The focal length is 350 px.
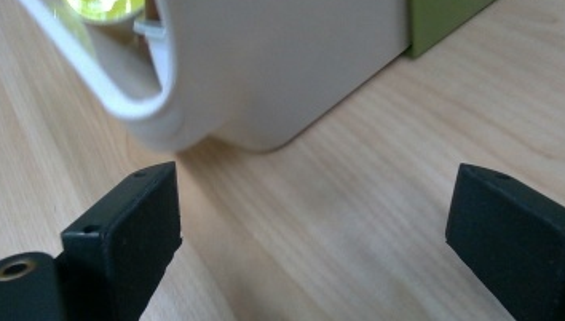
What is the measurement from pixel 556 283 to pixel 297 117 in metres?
0.103

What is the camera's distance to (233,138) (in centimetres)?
13.5

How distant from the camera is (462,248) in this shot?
0.305 feet

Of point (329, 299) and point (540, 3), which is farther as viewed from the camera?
point (540, 3)

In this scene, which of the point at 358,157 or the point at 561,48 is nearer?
the point at 358,157

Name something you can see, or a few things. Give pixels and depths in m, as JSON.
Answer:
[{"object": "white box wall", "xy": [276, 64], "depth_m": 0.118}, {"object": "green sleeve", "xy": [454, 2], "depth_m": 0.173}]

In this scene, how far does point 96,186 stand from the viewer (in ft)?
0.491

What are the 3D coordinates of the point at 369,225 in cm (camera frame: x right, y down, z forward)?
(3.3, 2.5, 13.3)

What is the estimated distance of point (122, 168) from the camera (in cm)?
15.5

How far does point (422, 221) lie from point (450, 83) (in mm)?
81

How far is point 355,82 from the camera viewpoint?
164 mm

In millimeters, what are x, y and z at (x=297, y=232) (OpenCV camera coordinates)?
(6, 28, 133)

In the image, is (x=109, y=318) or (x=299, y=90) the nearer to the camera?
(x=109, y=318)

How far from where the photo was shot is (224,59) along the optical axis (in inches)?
3.86

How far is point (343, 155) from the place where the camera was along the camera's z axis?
0.501 ft

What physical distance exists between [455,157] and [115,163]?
150mm

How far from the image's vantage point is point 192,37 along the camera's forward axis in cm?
8.5

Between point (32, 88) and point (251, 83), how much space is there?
149mm
